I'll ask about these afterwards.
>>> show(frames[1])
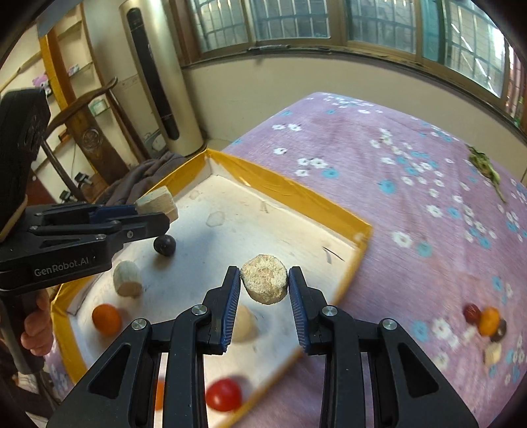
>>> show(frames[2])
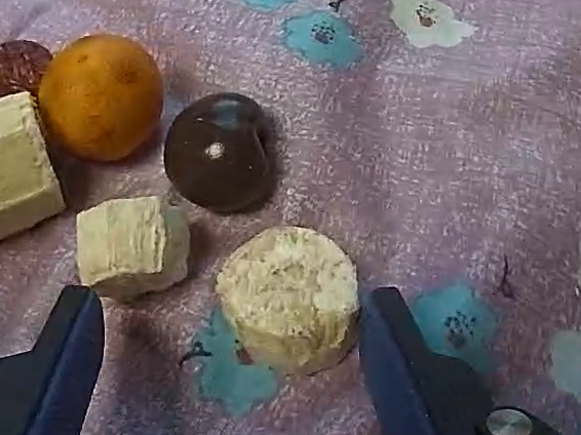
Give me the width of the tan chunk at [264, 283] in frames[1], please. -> ~1.1 inches.
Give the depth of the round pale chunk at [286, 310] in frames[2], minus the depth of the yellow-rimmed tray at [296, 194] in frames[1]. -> -3.4 inches.
